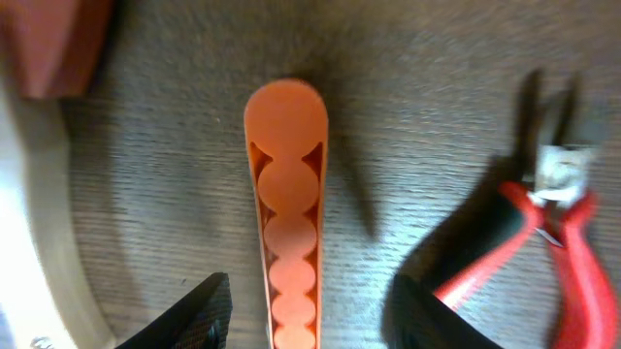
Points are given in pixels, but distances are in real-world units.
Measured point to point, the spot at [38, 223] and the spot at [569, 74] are 16.0cm apart.
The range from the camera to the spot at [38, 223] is 9.3cm.
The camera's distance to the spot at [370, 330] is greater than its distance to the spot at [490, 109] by 3.1cm.
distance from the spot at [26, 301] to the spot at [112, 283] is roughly 2.4cm
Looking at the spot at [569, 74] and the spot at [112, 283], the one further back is the spot at [112, 283].
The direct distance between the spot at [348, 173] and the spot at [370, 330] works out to 6.8cm.
